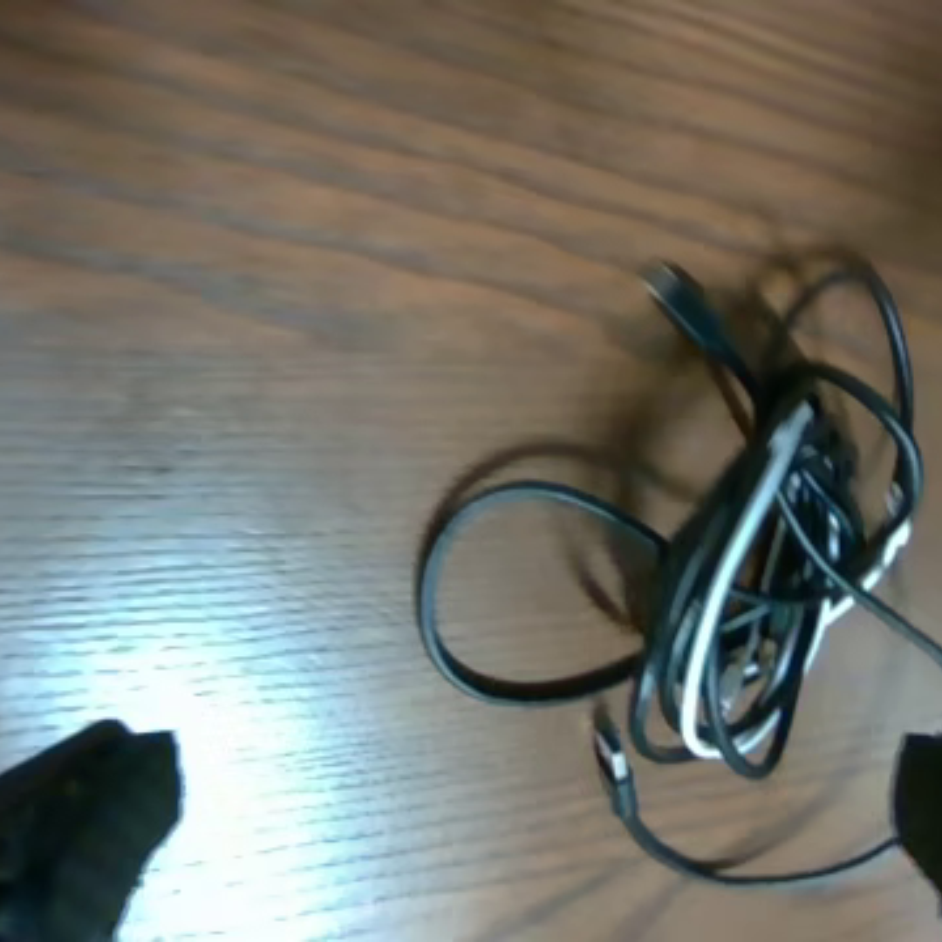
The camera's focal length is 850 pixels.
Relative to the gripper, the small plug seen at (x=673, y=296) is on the right.
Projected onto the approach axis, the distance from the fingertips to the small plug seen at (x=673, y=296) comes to 16.9 cm.
